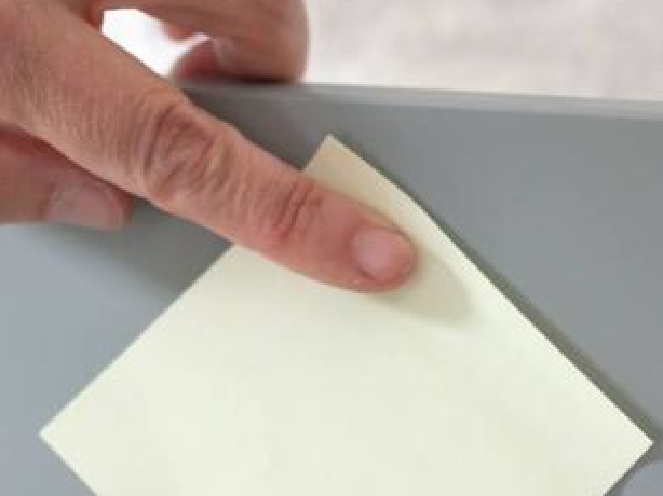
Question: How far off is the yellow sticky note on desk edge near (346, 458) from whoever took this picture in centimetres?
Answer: 45.1 cm

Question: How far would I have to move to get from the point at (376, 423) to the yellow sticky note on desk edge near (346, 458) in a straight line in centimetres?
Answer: 0.8 cm

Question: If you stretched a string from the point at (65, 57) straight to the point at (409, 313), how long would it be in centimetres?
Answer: 7.4 cm

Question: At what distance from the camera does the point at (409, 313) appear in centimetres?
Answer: 44.7 cm

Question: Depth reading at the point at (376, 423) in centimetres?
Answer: 44.9 cm

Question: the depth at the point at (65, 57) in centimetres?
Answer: 45.3 cm

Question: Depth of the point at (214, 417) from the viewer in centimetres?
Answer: 45.9 cm

